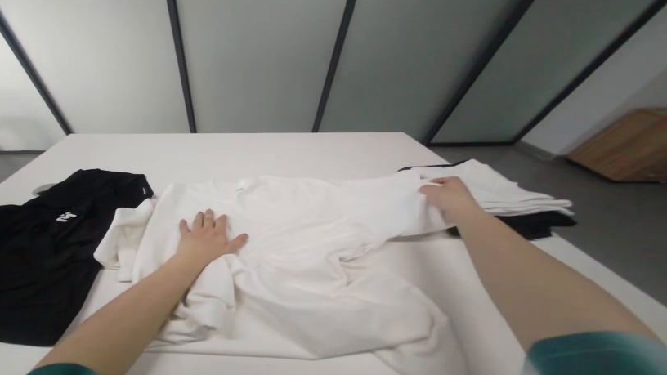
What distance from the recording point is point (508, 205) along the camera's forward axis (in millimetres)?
587

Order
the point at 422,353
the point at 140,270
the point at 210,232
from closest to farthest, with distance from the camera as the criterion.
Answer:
1. the point at 140,270
2. the point at 422,353
3. the point at 210,232

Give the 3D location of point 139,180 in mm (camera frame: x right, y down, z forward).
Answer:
(-477, -26, 522)

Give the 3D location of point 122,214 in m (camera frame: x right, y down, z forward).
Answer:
(-0.359, 0.061, 0.350)

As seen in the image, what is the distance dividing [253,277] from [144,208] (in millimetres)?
281

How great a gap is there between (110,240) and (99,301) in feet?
0.389

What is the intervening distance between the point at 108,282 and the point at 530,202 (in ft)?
2.464

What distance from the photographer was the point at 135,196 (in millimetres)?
466

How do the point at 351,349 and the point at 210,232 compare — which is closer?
the point at 351,349

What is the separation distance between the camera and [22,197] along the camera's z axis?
37.4 centimetres

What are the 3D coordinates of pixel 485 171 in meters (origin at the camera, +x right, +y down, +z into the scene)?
(0.311, -0.043, 0.724)

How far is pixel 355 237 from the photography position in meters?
0.517

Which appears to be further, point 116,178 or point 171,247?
point 116,178

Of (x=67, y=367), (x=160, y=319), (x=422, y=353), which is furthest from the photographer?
(x=422, y=353)

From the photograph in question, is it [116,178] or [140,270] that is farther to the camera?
[116,178]

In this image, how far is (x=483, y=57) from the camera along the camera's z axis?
2.143m

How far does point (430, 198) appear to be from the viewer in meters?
0.571

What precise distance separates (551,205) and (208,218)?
2.018 feet

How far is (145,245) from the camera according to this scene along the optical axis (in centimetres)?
35.2

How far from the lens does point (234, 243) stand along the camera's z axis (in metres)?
0.409

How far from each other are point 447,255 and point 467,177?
0.240m

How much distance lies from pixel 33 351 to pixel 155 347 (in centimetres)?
14.2

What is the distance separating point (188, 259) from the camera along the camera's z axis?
321mm
